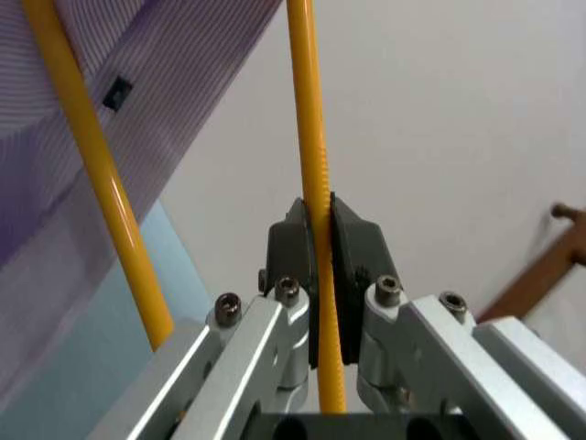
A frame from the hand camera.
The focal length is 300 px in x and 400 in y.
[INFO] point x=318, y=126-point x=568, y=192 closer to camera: point x=318, y=126
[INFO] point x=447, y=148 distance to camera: 0.577 m
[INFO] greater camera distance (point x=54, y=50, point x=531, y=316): point x=531, y=316
